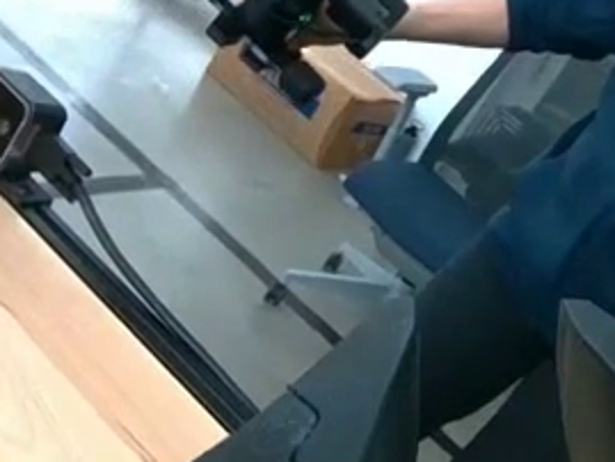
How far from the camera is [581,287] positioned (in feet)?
2.206

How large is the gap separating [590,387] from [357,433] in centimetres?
3.4

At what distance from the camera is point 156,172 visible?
2407 millimetres

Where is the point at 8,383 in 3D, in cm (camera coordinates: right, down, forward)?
(-12.8, 6.6, 35.1)

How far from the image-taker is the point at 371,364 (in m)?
0.082

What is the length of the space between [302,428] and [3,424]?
297mm

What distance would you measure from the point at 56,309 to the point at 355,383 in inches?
13.90

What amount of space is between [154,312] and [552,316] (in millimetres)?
426

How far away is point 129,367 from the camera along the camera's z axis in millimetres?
394

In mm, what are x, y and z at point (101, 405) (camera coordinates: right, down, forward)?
(-93, 81, 365)

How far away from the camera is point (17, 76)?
0.460 m

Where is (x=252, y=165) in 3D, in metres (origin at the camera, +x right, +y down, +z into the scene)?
(-0.188, -0.242, 2.795)

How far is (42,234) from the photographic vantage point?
45.0cm

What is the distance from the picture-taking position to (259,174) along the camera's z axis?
2760 mm

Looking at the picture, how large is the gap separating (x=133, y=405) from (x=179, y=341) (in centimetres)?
6.0

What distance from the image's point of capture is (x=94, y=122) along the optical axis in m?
2.481

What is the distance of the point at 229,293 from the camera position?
6.723 ft
